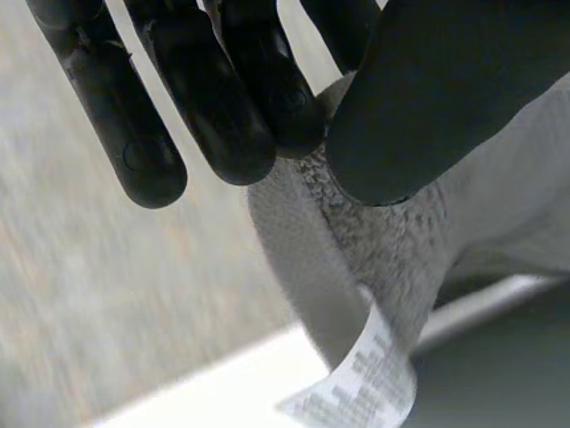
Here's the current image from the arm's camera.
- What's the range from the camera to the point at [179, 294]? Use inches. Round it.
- 23 inches.
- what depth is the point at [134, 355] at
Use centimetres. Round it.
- 59 centimetres.
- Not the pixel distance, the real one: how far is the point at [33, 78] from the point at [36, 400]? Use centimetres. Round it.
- 35 centimetres.
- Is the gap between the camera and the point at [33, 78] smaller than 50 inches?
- Yes.
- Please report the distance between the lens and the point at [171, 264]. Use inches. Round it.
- 23 inches.
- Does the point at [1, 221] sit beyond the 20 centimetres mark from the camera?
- Yes.
